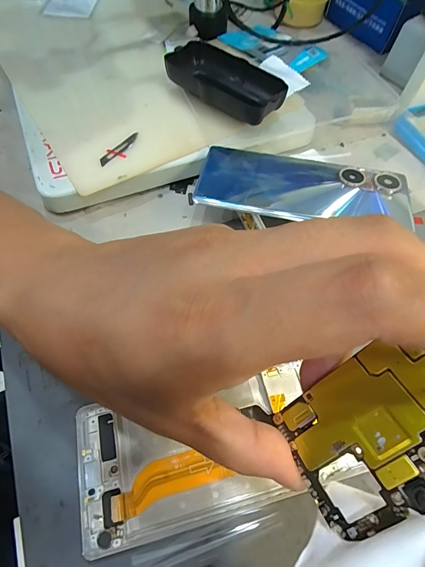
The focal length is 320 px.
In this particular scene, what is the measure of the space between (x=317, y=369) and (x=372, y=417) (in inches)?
0.88

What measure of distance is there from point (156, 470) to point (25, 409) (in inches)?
3.44

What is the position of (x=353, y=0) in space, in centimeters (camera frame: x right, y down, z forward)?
(18.0, -36.2, 41.1)

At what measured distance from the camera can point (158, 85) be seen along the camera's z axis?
1.040 ft

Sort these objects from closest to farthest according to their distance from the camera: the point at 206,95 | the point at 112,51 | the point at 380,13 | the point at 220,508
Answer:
the point at 220,508, the point at 206,95, the point at 112,51, the point at 380,13

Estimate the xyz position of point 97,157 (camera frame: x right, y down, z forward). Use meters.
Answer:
(-0.094, -0.104, 0.265)

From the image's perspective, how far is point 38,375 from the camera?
202 millimetres

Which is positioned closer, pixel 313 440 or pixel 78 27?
pixel 313 440

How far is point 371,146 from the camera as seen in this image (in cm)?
32.2

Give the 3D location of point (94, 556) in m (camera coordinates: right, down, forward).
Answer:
(-0.057, 0.132, 0.156)

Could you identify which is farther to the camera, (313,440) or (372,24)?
(372,24)

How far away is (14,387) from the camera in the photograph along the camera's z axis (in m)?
0.199

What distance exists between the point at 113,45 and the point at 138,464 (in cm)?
41.8

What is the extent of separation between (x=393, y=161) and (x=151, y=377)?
332 mm

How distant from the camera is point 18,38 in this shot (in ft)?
1.314

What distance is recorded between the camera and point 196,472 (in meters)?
0.177

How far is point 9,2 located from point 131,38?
0.194 meters

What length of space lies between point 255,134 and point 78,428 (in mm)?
264

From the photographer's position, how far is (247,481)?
0.579 ft

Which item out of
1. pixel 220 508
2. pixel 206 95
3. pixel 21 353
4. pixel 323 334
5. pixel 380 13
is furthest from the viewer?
pixel 380 13

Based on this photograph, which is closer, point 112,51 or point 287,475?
point 287,475

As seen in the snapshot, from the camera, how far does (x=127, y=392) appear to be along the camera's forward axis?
0.300 ft

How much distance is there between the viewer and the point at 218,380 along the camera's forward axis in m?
0.076
